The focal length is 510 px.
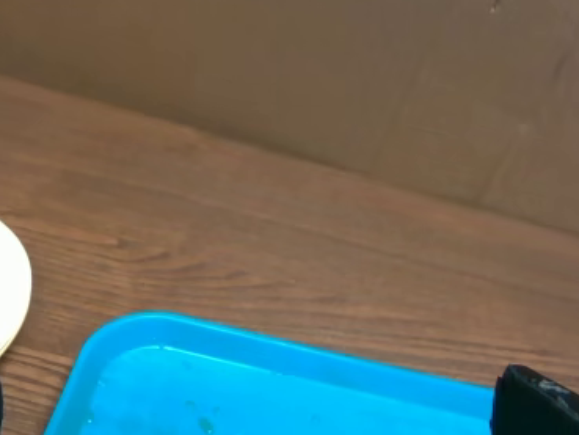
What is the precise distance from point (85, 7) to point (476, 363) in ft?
1.72

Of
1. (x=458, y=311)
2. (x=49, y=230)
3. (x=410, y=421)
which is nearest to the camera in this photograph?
(x=410, y=421)

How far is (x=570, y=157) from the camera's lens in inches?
24.75

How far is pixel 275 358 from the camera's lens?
1.048 feet

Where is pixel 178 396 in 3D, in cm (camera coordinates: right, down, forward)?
(-6.2, 10.0, 28.1)

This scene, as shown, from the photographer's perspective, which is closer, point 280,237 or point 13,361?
point 13,361

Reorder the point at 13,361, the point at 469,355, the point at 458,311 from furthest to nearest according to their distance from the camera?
the point at 458,311 > the point at 469,355 > the point at 13,361

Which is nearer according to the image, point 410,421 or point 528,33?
point 410,421

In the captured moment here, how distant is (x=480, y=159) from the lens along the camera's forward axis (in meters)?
0.63

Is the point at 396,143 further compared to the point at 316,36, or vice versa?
the point at 396,143

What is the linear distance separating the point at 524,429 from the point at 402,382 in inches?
10.09

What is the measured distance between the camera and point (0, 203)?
37.4 centimetres

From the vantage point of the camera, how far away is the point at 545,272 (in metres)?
0.56

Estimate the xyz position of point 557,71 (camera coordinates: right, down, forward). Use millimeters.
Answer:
(289, -158, 570)

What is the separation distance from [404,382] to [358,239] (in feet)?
0.61

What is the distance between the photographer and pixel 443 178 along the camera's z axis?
2.105 ft

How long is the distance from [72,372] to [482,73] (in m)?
0.51

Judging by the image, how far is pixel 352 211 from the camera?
0.55 metres

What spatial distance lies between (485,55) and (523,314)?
0.27m

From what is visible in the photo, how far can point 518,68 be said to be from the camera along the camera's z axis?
1.860 ft

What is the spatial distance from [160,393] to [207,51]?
0.40m

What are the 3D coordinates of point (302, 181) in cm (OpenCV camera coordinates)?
(1.3, -4.0, 57.0)

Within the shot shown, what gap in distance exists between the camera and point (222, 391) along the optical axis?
0.29 m
